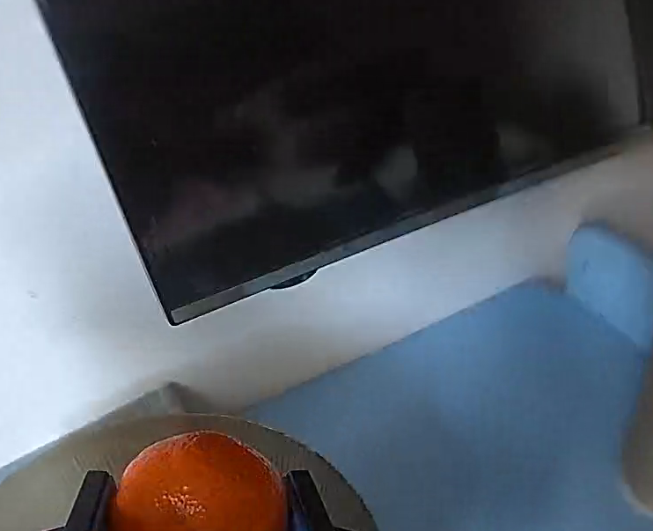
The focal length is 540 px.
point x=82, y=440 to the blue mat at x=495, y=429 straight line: 10.9 inches.
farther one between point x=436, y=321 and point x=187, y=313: Point x=436, y=321.
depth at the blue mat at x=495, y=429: 13.9 inches.
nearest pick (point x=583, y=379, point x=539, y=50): Point x=539, y=50.
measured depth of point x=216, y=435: 4.2 inches.
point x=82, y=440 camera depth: 12.0 inches.
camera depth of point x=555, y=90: 11.2 inches.
